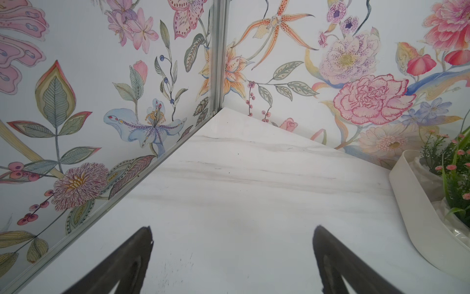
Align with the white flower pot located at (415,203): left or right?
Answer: right
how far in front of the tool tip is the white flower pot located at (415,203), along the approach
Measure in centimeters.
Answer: 18.3
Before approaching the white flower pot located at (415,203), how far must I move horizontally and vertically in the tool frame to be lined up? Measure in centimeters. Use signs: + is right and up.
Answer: (36.9, -16.4)
